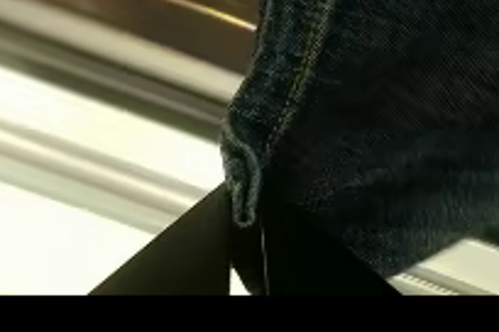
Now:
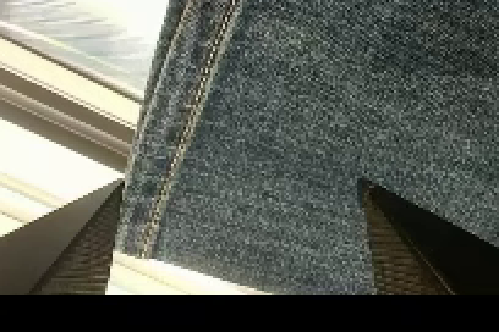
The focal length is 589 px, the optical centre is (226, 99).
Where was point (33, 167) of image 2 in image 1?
[49, 116]
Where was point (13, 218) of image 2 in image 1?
[41, 169]
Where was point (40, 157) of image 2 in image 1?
[54, 106]
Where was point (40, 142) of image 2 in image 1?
[51, 91]
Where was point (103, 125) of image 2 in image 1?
[112, 68]
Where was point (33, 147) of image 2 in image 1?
[44, 96]
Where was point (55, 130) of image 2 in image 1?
[63, 77]
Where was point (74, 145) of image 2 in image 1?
[86, 91]
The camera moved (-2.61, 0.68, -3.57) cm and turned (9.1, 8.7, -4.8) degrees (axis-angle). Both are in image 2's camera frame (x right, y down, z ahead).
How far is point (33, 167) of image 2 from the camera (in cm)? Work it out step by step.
Match in image 1: (49, 116)
Lens distortion: small
With the camera's turn undone = (49, 116) rotated by (-9.1, -8.7, 4.8) degrees = (-63, 195)
Disparity in x = -63 − 33 = -96 px
Pixels from centre = -63 − 226 = -289 px
Depth = (focal length × move right − pixels from centre × move ahead) ÷ disparity = (589 × (-2.61) − (-289) × (-3.57)) ÷ (-96) = (-1537.29 − 1031.73) ÷ (-96) = -2569.02 ÷ (-96) = 26.8 cm
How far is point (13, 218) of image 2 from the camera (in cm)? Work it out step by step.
Match in image 1: (41, 169)
Lens distortion: small
With the camera's turn undone = (41, 169) rotated by (-9.1, -8.7, 4.8) degrees = (-81, 253)
Disparity in x = -81 − 13 = -94 px
Pixels from centre = -81 − 226 = -307 px
Depth = (focal length × move right − pixels from centre × move ahead) ÷ disparity = (589 × (-2.61) − (-307) × (-3.57)) ÷ (-94) = (-1537.29 − 1095.99) ÷ (-94) = -2633.28 ÷ (-94) = 28.0 cm
